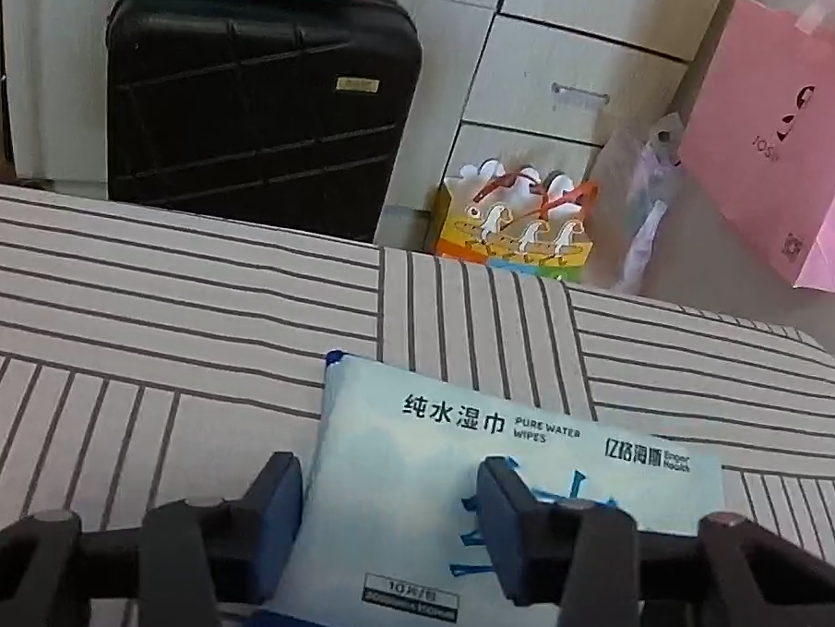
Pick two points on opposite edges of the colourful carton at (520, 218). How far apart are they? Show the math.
Real size: about 23.8 cm
Opposite edges: (439, 204), (586, 230)
Size in the image = sqrt((586 - 439)^2 + (230 - 204)^2) = 149 px
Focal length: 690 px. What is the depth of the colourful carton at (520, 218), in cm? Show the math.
Depth = focal length * real size / size in the image = 690 * 23.8 / 149 = 110.2 cm
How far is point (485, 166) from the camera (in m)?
1.105
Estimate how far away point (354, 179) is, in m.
0.824
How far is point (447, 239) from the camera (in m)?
1.075
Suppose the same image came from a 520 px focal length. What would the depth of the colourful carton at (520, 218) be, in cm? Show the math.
Depth = focal length * real size / size in the image = 520 * 23.8 / 149 = 83.1 cm
